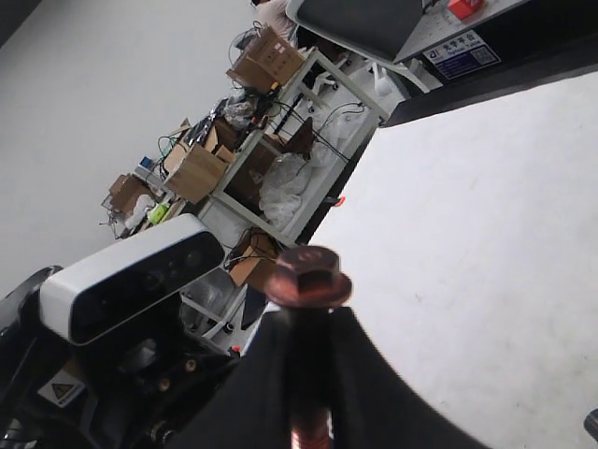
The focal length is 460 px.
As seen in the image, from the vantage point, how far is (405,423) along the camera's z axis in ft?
0.229

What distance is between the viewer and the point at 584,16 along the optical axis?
52.8 cm

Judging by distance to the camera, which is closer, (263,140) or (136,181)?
(263,140)

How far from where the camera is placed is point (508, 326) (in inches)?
14.34

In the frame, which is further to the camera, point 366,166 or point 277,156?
point 277,156

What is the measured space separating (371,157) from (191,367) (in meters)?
0.602

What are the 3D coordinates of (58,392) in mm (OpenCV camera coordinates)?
(-122, 93, 231)

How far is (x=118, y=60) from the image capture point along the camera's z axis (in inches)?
135.44

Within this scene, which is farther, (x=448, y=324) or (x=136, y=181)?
(x=136, y=181)

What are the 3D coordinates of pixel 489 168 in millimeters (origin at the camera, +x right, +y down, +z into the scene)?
(206, -40, 511)

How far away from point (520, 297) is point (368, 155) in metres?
0.459

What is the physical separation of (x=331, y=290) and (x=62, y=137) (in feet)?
12.422

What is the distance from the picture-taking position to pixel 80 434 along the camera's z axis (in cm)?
23.0

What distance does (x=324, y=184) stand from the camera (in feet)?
8.100

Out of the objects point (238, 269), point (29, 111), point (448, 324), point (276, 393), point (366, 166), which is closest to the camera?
point (276, 393)

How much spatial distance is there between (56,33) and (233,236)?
82.29 inches

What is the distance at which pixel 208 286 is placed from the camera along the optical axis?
2.867 m

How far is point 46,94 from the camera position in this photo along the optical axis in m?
3.348

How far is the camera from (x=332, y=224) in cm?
73.9

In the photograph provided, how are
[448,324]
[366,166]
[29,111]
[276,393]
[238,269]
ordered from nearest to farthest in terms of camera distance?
[276,393] < [448,324] < [366,166] < [238,269] < [29,111]

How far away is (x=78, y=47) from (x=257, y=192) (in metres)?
1.867

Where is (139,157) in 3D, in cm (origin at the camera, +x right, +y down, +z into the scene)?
(-125.9, -36.3, 354.0)

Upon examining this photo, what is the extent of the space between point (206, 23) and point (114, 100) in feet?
3.003
